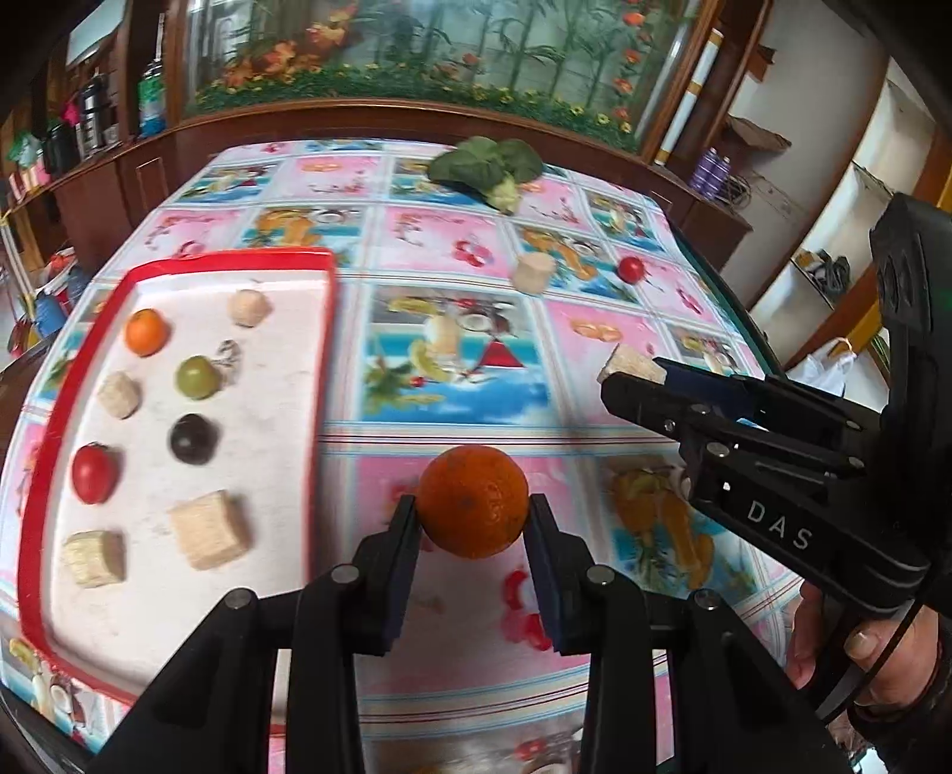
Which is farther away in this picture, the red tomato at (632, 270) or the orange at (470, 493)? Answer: The red tomato.
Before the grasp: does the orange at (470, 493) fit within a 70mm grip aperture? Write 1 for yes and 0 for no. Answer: 1
